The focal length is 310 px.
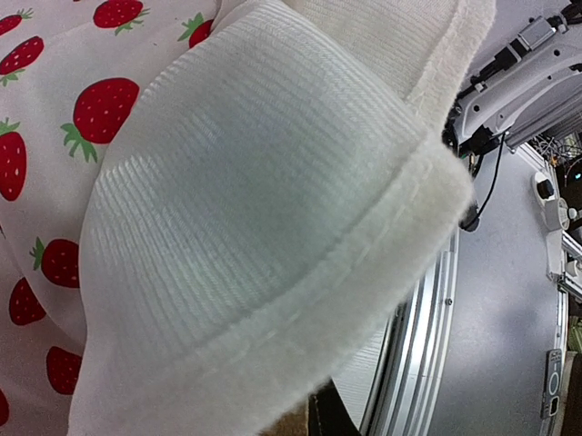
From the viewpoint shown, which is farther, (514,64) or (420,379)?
(420,379)

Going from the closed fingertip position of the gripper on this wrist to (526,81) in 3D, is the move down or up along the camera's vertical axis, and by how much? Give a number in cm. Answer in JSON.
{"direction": "up", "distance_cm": 16.9}

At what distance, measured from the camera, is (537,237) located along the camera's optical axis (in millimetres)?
586

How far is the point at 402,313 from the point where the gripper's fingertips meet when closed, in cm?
38.0

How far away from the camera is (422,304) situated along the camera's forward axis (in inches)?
16.63

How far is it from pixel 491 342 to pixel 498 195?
31.9 cm

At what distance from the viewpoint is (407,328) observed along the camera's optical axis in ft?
1.327

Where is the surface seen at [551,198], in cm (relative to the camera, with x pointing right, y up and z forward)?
(74.0, 3.9, 62.7)

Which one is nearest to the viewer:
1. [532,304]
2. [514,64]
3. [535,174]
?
[514,64]

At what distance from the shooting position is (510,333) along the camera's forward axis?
46.6 centimetres

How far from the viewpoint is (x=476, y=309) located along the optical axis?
455mm

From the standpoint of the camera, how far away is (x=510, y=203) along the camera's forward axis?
57.9 cm

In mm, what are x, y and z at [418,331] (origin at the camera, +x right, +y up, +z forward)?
(202, -175, 406)

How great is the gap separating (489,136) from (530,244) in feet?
1.223

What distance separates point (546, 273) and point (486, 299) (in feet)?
0.946

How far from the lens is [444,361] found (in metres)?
0.401

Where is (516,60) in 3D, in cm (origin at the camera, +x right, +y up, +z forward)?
(20.2, 13.2, 19.2)

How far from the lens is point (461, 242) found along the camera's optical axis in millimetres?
486

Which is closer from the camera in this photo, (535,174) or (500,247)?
(500,247)

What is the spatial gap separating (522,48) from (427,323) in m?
0.386

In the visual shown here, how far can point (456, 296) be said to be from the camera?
1.471 ft

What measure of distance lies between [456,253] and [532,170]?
48.9cm

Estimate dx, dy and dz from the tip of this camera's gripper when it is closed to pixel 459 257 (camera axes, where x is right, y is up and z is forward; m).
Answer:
(0.309, -0.025, 0.382)

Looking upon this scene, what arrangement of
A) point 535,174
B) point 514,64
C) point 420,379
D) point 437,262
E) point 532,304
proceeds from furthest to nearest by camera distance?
1. point 535,174
2. point 532,304
3. point 437,262
4. point 420,379
5. point 514,64

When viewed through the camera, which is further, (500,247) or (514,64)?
(500,247)

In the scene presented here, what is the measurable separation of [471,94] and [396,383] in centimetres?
37.5
